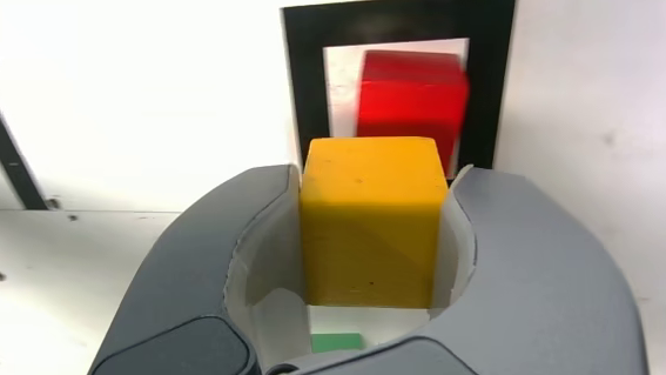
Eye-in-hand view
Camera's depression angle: 57°
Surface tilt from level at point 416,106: 1°
